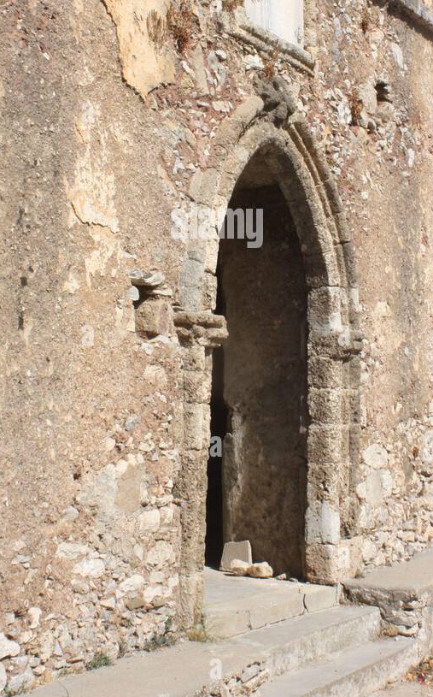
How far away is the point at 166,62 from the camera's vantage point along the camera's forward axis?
17.1 feet

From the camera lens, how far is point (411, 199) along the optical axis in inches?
306

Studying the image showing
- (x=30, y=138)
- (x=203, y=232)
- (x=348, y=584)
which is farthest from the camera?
(x=348, y=584)

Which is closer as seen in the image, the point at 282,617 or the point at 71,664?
the point at 71,664

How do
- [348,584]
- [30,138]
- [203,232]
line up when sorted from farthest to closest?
1. [348,584]
2. [203,232]
3. [30,138]

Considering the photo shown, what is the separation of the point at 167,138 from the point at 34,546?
220cm

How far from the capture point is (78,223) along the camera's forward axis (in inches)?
182

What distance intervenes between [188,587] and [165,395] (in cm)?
99

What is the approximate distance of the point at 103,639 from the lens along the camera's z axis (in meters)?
4.72

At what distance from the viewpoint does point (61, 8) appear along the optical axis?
4.54 metres

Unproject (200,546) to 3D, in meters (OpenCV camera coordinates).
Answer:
(-0.08, 1.03, 5.29)

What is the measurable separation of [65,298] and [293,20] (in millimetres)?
2971

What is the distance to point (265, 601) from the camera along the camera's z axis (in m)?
5.96

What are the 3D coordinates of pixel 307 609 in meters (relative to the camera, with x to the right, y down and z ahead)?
(0.55, 1.59, 6.23)

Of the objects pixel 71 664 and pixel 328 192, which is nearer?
pixel 71 664

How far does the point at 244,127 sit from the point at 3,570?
9.63 feet

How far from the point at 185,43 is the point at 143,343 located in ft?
5.51

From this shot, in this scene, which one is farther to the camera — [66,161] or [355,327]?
[355,327]

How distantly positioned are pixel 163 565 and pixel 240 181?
294 centimetres

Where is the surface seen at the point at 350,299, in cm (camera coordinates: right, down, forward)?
(93, -34, 686)

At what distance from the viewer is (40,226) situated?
4400 millimetres

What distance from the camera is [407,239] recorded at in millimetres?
7697

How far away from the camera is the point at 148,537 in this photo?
5.03 meters
